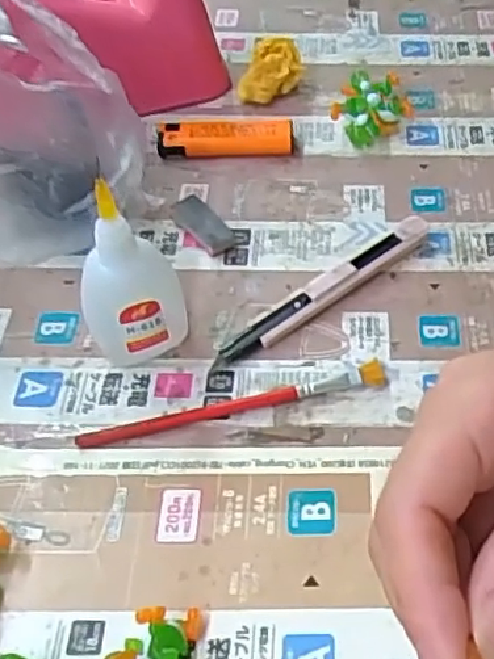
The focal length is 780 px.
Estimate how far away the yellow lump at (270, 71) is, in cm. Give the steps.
Edge pixels: (268, 36), (268, 104)
Real span across the line of sight ≈ 4.3 cm
Span in the image = 104 − 36 = 68 px
Distance = focal length × real span ÷ span in the image = 780 × 4.3 ÷ 68 = 49.3 cm
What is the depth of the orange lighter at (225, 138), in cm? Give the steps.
Edge pixels: (157, 140), (294, 136)
Real span across the line of sight ≈ 8.2 cm
Span in the image = √((294 − 157)² + (140 − 136)²) = 137 px
Distance = focal length × real span ÷ span in the image = 780 × 8.2 ÷ 137 = 46.7 cm
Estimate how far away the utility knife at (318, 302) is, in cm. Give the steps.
Edge pixels: (211, 367), (427, 223)
Real span across the line of sight ≈ 13.2 cm
Span in the image = √((427 − 211)² + (367 − 223)²) = 260 px
Distance = focal length × real span ÷ span in the image = 780 × 13.2 ÷ 260 = 39.6 cm
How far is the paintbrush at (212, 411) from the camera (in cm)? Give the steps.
Edge pixels: (75, 437), (385, 371)
Real span across the line of sight ≈ 14.6 cm
Span in the image = √((385 − 75)² + (437 − 371)²) = 317 px
Distance = focal length × real span ÷ span in the image = 780 × 14.6 ÷ 317 = 35.9 cm
